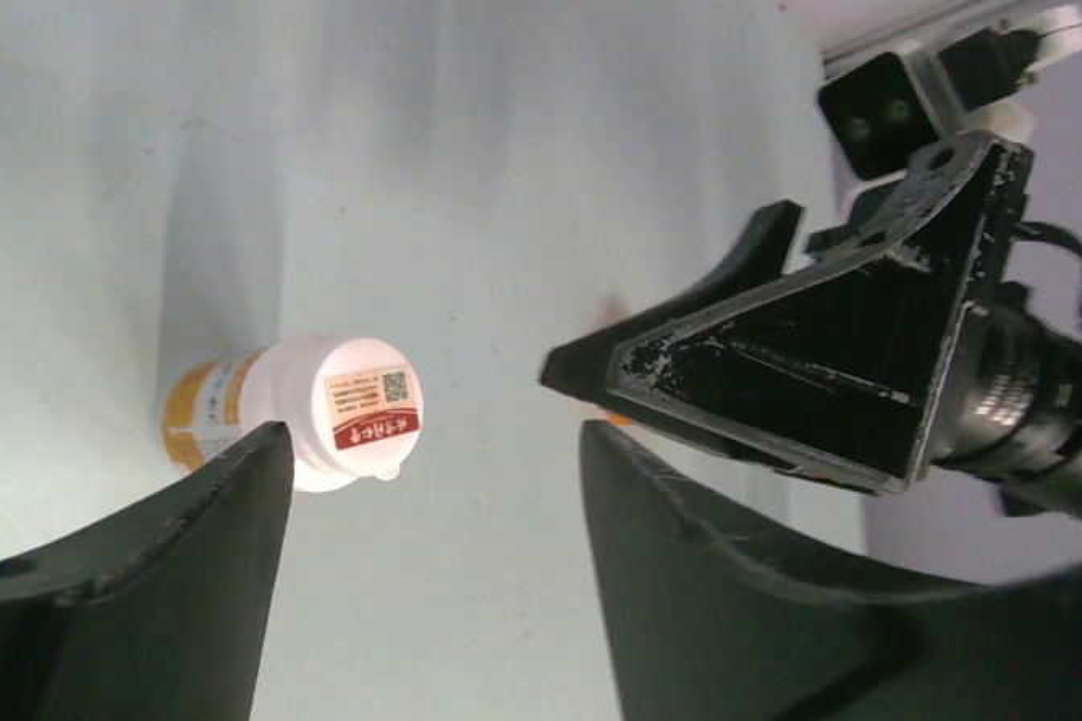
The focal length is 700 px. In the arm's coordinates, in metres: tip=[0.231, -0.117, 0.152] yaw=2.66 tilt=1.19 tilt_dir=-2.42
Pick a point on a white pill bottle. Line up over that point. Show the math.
White pill bottle: pixel (316, 382)
Going straight down, the gripper lands at: (311, 447)
Gap right in the picture ≈ 0.001 m
Gap up in the picture ≈ 0.017 m
Picture right, in the arm's axes = (cos(yaw), sin(yaw)) = (cos(2.66), sin(2.66)) = (-0.886, 0.463)
Picture up, in the arm's axes = (-sin(yaw), cos(yaw)) = (-0.463, -0.886)
Move = gap right × picture right + gap up × picture up = 0.001 × (-0.886, 0.463) + 0.017 × (-0.463, -0.886) = (-0.009, -0.015) m
Target = tip + move = (0.231, -0.117) + (-0.009, -0.015) = (0.222, -0.132) m
Distance to move = √((-0.009)² + (-0.015)²) = 0.017 m
Lined up already (within 0.02 m)? 0.017 < 0.02, so yes
